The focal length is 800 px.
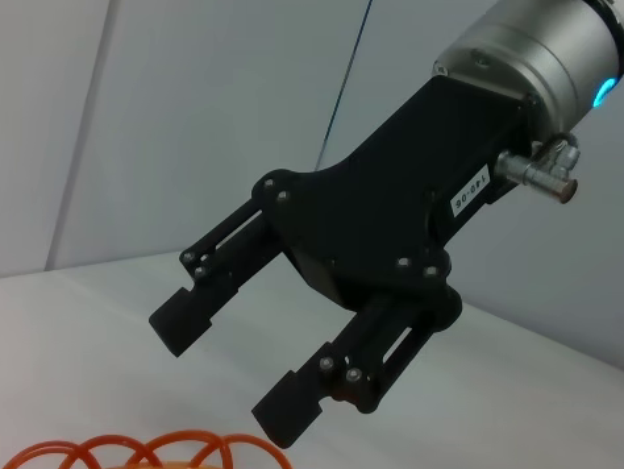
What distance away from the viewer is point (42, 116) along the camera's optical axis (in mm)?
516

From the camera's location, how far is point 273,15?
71.0 centimetres

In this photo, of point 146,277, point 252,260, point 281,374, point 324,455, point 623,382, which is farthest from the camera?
point 623,382

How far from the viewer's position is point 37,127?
51.6cm

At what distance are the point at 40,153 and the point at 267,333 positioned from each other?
0.210m

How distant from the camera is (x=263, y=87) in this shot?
74.5cm

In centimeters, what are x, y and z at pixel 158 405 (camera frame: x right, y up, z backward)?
(-8.5, -9.5, -44.6)

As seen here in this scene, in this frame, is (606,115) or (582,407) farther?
(606,115)

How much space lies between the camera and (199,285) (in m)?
0.302

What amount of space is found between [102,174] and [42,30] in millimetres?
131

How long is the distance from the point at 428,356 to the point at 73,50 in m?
0.368

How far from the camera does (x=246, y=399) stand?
487 mm

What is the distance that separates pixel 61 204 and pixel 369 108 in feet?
1.424

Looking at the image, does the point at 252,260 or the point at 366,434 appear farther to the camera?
the point at 366,434

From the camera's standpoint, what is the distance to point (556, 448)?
1.877 ft

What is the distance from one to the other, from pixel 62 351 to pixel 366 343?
272mm

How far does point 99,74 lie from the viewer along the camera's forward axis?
1.791 feet

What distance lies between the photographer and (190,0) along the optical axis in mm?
601

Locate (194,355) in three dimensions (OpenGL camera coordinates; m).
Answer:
(-0.077, -0.079, -0.524)

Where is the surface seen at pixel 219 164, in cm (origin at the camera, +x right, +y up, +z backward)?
(-8.5, 6.5, -73.0)

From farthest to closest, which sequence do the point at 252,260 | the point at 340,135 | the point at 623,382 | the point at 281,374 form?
1. the point at 340,135
2. the point at 623,382
3. the point at 281,374
4. the point at 252,260

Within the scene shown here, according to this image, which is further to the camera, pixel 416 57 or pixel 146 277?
pixel 416 57

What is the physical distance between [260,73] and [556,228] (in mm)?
348
